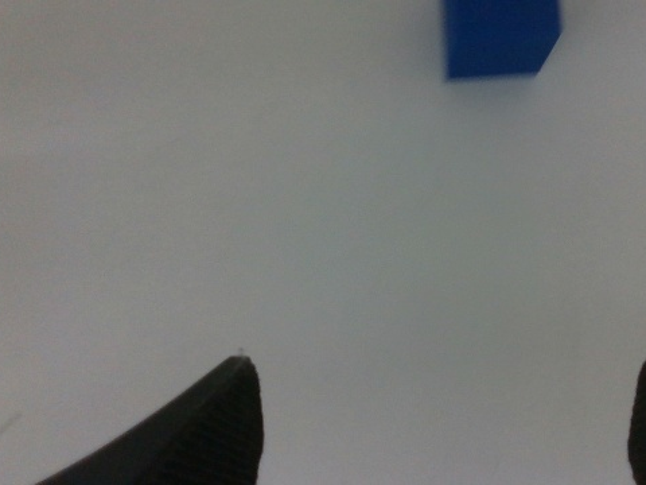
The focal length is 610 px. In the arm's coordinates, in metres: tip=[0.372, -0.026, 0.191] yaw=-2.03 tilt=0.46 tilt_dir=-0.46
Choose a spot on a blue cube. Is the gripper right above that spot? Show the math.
Blue cube: at (501, 31)
Where the gripper would land: (425, 342)
Offset right in the image ≈ 0.031 m
Offset up in the image ≈ 0.142 m
Image right, in the arm's axes = (cos(yaw), sin(yaw)) = (cos(-2.03), sin(-2.03)) = (-0.443, -0.896)
Image up, in the arm's axes = (-sin(yaw), cos(yaw)) = (0.896, -0.443)
Move = offset right × image right + offset up × image up = 0.031 × (-0.443, -0.896) + 0.142 × (0.896, -0.443) = (0.113, -0.091) m
Target = tip + move = (0.372, -0.026) + (0.113, -0.091) = (0.485, -0.117) m
Length of the move = √(0.113² + (-0.091)²) = 0.145 m
Lined up (within 0.02 m)? 0.145 ≥ 0.02, so no
